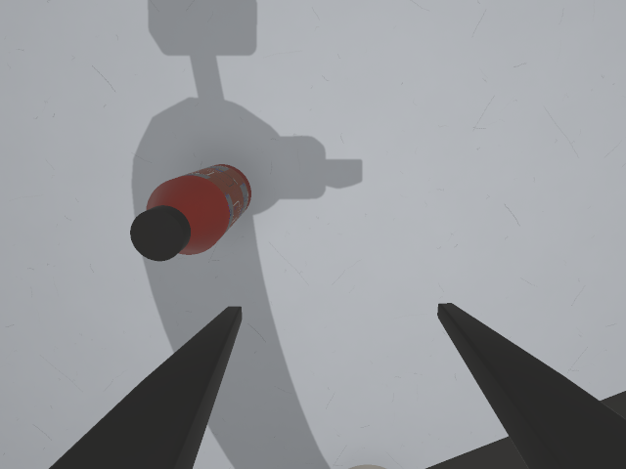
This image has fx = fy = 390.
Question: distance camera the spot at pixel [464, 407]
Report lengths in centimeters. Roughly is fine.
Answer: 43 cm

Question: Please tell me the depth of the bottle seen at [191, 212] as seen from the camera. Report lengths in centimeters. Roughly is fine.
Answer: 24 cm

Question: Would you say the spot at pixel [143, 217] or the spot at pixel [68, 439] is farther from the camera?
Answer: The spot at pixel [68, 439]

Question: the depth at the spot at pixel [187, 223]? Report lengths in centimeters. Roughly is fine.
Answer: 23 cm

